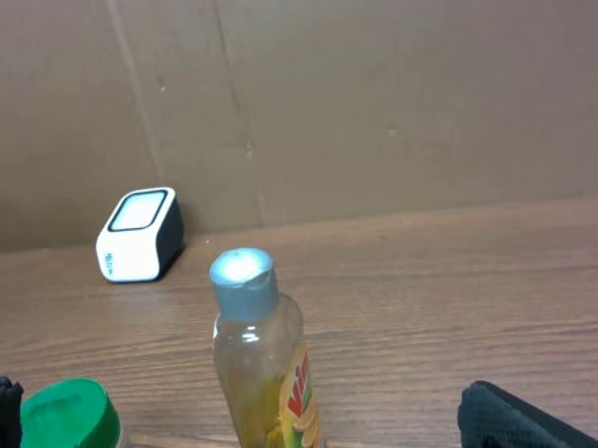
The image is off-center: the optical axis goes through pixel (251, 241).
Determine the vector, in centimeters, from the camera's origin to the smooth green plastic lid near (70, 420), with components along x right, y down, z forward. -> (-10.5, 10.5, 25.3)
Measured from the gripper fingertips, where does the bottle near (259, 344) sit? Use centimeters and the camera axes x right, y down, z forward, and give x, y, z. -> (0.4, 1.5, 11.5)
